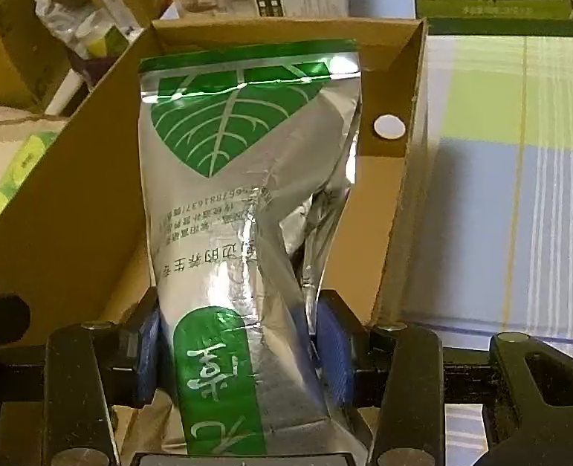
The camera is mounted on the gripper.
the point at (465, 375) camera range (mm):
88
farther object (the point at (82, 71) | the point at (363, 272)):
point at (82, 71)
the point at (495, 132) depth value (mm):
440
